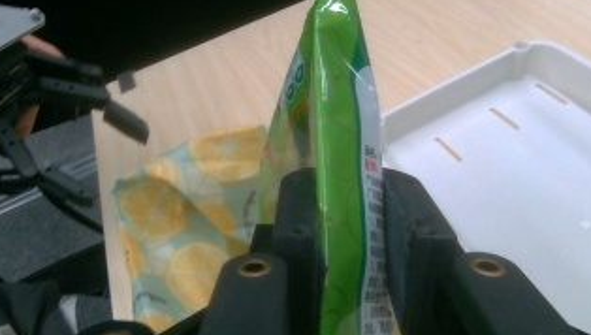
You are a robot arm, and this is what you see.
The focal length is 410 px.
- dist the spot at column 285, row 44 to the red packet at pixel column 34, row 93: Not visible
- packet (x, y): column 335, row 117
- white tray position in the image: column 588, row 192
